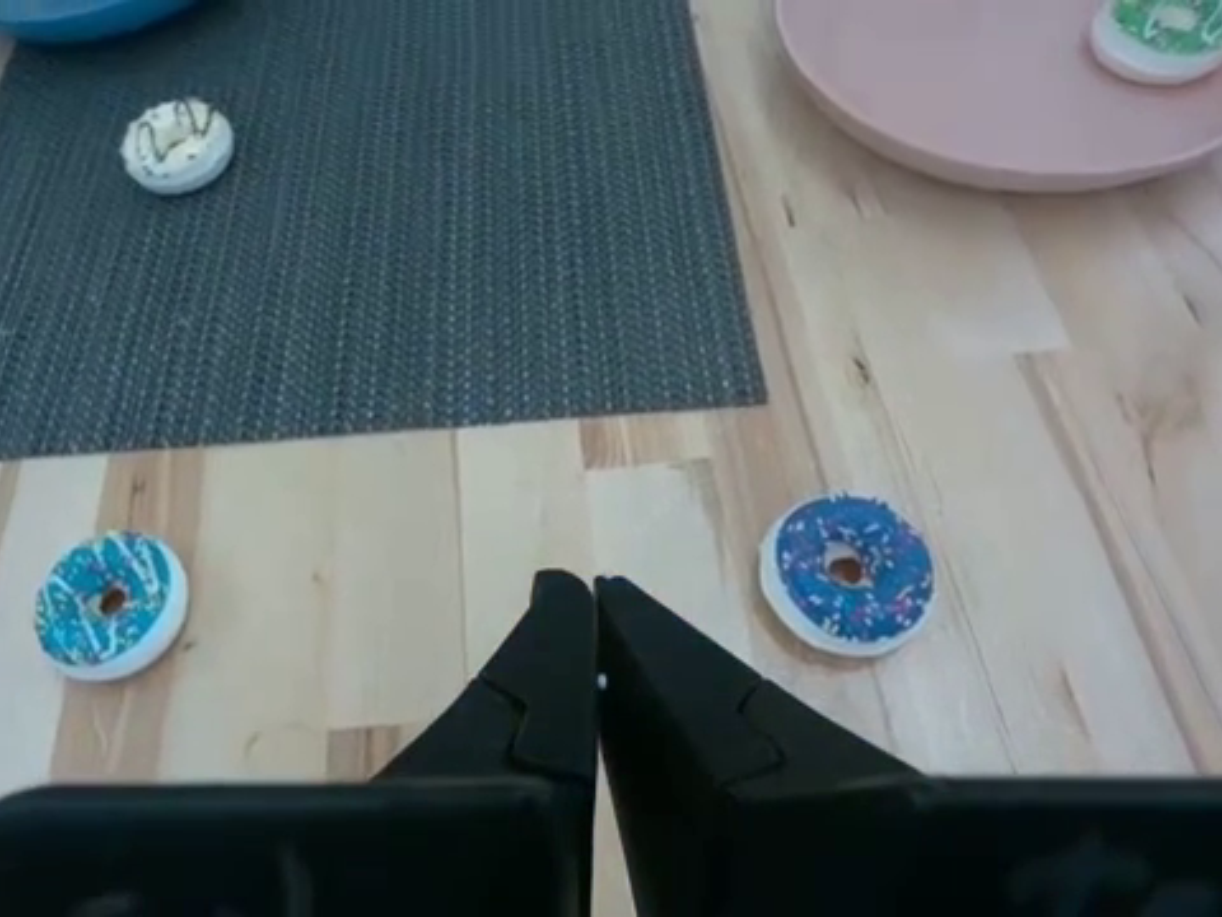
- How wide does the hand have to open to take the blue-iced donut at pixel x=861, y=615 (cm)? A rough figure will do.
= 5
